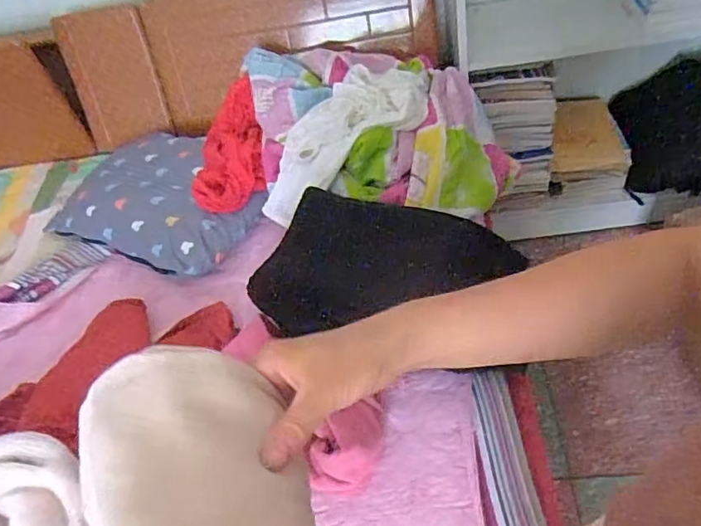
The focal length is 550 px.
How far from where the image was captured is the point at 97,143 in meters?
1.680

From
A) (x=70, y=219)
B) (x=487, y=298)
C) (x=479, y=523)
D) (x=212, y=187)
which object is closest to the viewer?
(x=487, y=298)

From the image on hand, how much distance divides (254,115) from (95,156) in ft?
2.126

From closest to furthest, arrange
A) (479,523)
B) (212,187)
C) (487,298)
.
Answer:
(487,298) → (479,523) → (212,187)

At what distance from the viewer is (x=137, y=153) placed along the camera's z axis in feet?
4.767

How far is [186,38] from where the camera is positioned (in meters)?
1.476

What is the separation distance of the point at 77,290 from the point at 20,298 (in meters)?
0.130

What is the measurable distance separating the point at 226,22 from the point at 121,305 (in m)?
0.811

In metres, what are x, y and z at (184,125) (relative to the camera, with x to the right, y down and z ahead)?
(-0.480, -0.397, 1.602)

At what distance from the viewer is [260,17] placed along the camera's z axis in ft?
4.751

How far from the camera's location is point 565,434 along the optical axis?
127.8cm

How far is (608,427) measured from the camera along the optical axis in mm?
1266

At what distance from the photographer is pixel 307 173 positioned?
3.804ft

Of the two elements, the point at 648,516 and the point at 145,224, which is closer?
the point at 648,516

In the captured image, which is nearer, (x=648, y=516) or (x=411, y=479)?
(x=648, y=516)

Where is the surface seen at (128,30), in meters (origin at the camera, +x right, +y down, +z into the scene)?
(-0.582, -0.610, 1.455)

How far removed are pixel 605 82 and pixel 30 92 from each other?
1.591 meters

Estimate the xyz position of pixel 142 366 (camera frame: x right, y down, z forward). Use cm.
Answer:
(-12.1, 6.0, 32.3)

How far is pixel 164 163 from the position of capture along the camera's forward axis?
1.396 m

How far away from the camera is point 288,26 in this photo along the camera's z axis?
1.472 m

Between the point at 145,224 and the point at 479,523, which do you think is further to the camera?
the point at 145,224

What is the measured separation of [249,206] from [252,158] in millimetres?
121

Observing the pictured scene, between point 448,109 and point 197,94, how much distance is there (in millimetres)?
758
